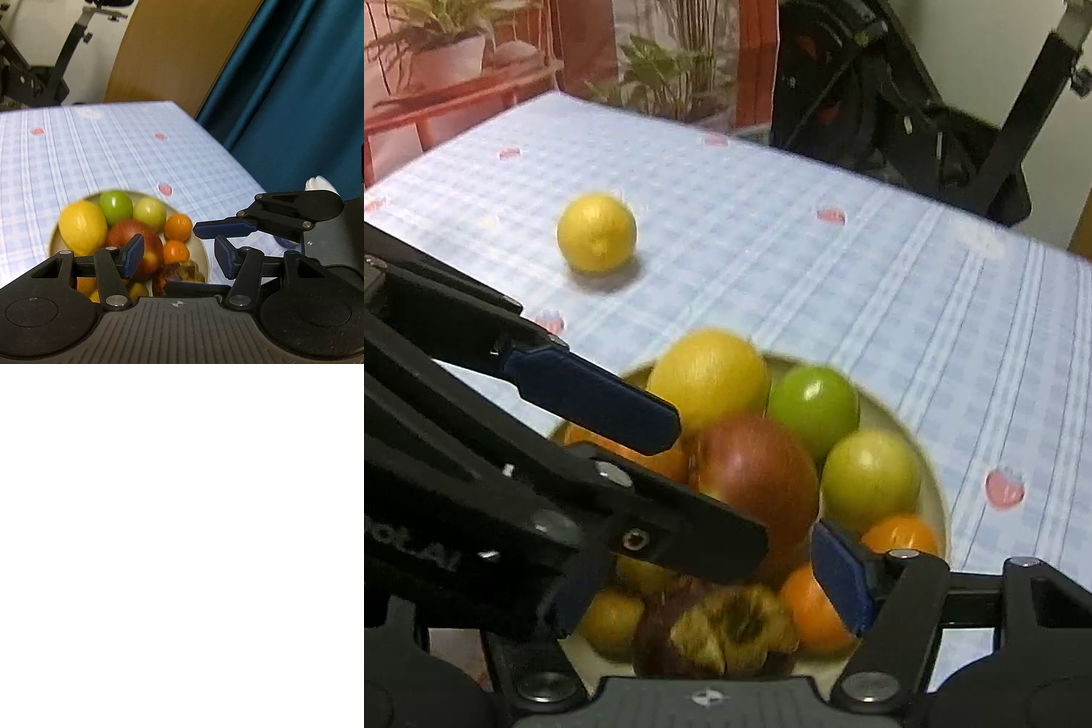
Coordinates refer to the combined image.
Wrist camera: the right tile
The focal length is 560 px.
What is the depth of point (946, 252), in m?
0.353
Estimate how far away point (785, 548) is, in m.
0.190
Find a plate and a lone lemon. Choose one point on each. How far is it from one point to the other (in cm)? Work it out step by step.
Plate: at (930, 489), depth: about 21.9 cm
Lone lemon: at (596, 232), depth: about 32.4 cm
Offset across the image: about 21.1 cm
Depth offset = 32.4 - 21.9 = 10.5 cm
Straight-line distance = sqrt(offset across the image^2 + depth offset^2) = sqrt(21.1^2 + 10.5^2) = 23.6 cm
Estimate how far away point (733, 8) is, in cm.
91.8
